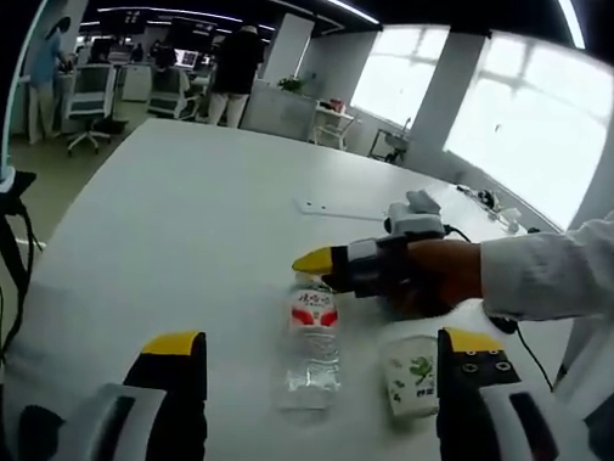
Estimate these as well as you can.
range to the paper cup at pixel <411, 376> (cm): 21
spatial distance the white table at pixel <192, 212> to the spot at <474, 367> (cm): 43
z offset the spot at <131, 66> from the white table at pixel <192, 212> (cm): 244
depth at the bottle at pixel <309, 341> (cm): 22
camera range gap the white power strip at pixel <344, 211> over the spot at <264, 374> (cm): 37
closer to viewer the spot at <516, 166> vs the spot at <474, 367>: spot at <474, 367>
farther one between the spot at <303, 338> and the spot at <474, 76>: spot at <474, 76>
